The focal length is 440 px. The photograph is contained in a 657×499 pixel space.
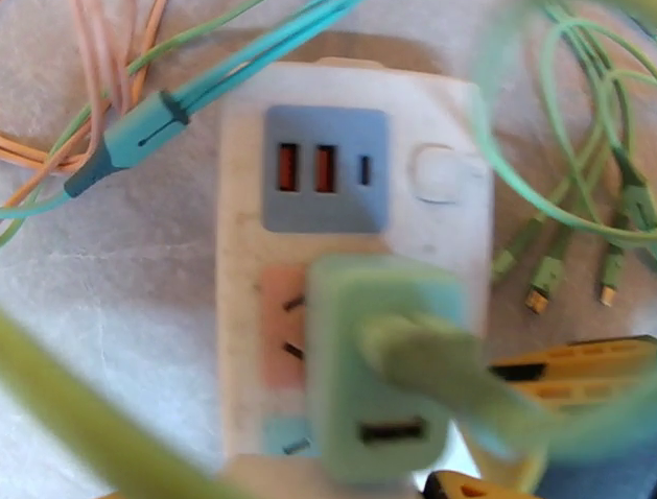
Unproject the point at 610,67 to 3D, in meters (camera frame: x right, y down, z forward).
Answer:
(0.135, -0.088, 0.160)

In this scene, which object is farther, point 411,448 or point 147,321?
point 147,321

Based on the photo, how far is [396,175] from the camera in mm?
117

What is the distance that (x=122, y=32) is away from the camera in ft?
0.44

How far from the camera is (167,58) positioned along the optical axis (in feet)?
0.45

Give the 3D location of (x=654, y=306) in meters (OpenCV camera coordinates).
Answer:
(0.162, 0.025, 0.167)

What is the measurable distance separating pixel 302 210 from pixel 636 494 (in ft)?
0.37

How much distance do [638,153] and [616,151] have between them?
3.5cm

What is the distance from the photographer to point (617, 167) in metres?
0.16

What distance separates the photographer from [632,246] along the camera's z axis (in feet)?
0.53

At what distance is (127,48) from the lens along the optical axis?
134mm

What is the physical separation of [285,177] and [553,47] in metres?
0.14

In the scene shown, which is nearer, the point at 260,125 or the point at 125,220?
the point at 260,125

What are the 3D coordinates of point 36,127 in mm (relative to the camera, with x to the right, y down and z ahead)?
(-108, -47, 131)

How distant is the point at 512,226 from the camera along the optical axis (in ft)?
0.51

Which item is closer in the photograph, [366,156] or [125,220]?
[366,156]

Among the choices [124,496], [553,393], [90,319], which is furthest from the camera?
[90,319]

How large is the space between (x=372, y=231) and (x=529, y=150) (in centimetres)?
8.4

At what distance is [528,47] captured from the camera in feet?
0.50

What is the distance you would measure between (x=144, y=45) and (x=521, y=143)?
145 mm

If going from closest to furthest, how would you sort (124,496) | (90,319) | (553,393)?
1. (124,496)
2. (553,393)
3. (90,319)

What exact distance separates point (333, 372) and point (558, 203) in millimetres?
129

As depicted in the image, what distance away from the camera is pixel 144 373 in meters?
0.14
